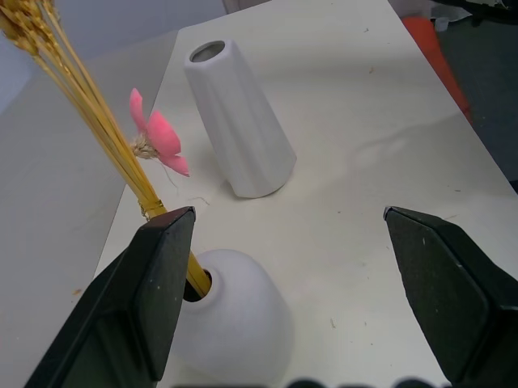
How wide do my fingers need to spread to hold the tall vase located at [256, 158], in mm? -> About 59mm, judging by the image.
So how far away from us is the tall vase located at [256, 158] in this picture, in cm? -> Around 29.0cm.
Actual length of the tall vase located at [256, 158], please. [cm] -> around 14.4cm
